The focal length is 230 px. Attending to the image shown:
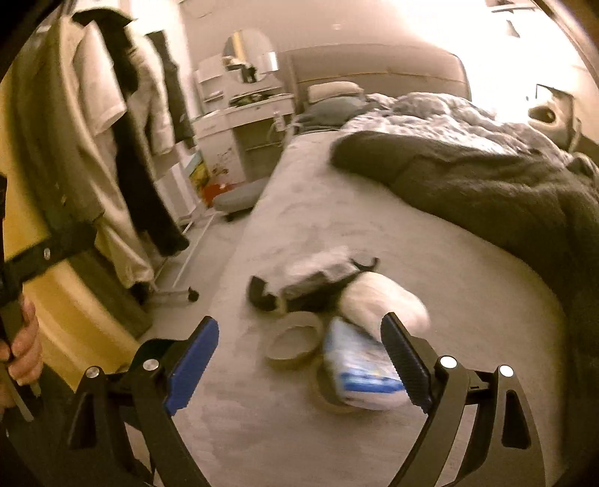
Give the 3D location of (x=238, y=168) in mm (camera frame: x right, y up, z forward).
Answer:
(-464, 639, 1642)

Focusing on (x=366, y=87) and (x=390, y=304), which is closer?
(x=390, y=304)

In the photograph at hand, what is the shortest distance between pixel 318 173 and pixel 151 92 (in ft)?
2.834

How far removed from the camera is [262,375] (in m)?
0.176

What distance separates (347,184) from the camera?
448 mm

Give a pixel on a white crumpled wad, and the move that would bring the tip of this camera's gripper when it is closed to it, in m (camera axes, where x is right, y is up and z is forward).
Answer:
(386, 299), offset (0.062, 0.002, 0.026)

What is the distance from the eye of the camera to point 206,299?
88.6 centimetres

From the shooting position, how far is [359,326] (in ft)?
0.526

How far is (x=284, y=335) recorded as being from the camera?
0.678 feet

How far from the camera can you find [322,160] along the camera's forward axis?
615 millimetres

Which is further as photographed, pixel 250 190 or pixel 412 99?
pixel 250 190

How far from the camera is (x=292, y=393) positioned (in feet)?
0.518

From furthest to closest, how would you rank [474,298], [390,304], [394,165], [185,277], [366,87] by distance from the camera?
[366,87] → [185,277] → [394,165] → [474,298] → [390,304]

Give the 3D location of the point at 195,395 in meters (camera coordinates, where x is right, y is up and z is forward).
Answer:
(-0.094, -0.131, 0.166)

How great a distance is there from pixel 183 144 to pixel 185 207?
19.20 inches

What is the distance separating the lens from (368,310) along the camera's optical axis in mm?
156

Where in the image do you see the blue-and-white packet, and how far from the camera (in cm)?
(361, 368), 12.3 cm

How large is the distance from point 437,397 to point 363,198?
37.1 cm

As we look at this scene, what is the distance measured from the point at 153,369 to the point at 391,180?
421mm

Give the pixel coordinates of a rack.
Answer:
[123, 131]
